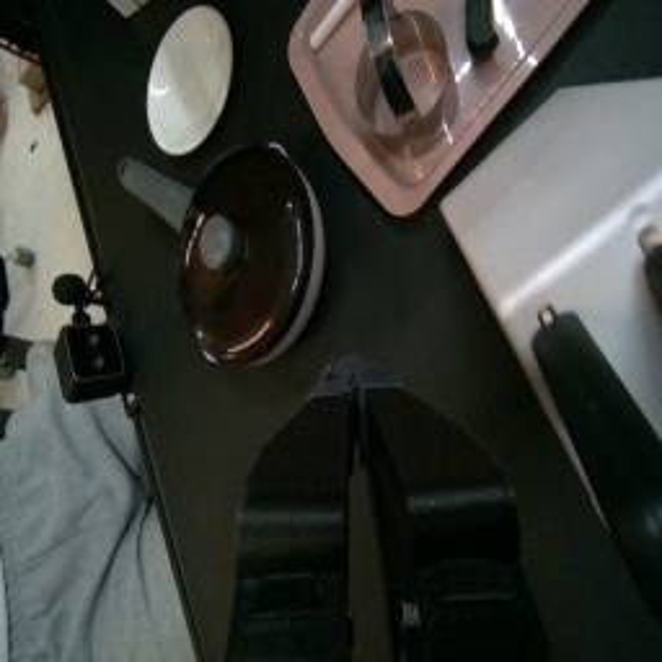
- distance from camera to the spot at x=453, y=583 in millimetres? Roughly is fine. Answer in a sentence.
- The depth of the spot at x=453, y=583 is 70 mm.
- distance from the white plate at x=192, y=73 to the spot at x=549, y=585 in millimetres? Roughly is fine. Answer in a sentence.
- The straight-line distance between the white plate at x=192, y=73 and the spot at x=549, y=585 is 387 mm.
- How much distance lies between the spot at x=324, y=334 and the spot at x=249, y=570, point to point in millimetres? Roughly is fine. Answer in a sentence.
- The spot at x=324, y=334 and the spot at x=249, y=570 sit about 210 mm from each other.
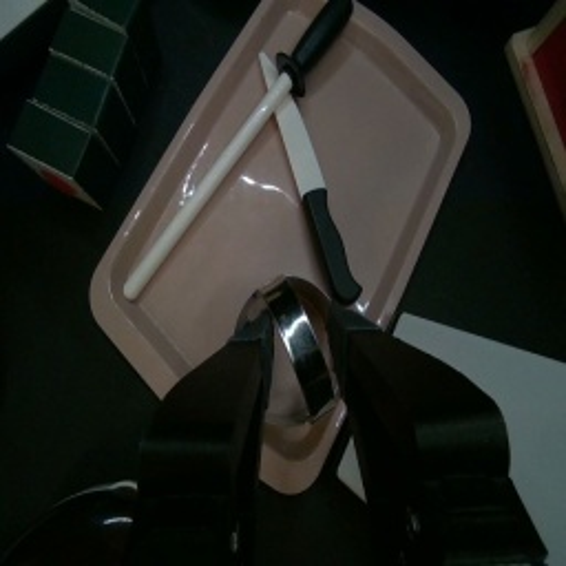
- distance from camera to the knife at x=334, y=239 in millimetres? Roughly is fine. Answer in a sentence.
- The depth of the knife at x=334, y=239 is 201 mm.
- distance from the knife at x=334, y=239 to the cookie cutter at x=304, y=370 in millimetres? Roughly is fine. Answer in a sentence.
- The straight-line distance between the knife at x=334, y=239 and the cookie cutter at x=304, y=370 is 83 mm.
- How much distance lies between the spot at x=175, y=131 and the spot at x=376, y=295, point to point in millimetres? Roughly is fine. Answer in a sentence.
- The spot at x=175, y=131 and the spot at x=376, y=295 sit about 149 mm from each other.
